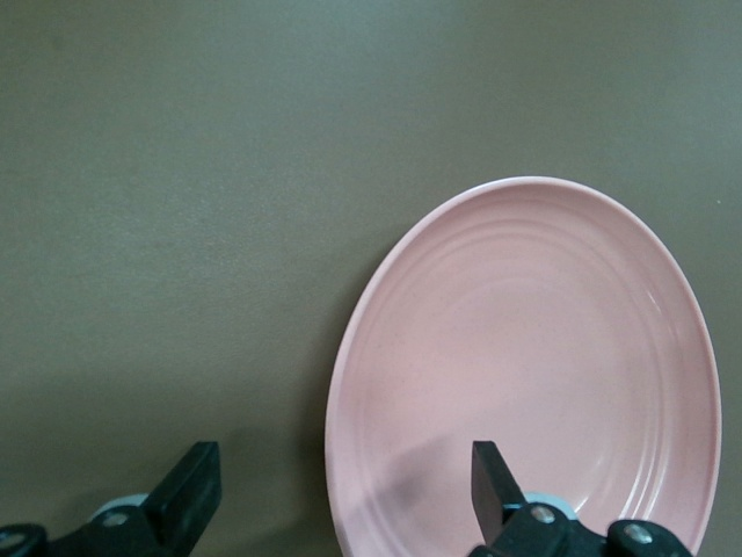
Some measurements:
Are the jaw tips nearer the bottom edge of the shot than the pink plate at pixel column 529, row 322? Yes.
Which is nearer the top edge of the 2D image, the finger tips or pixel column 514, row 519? The finger tips.
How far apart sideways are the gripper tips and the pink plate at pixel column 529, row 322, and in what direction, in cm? Right 8.2 centimeters.
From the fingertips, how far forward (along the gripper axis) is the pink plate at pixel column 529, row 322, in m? 0.046 meters.
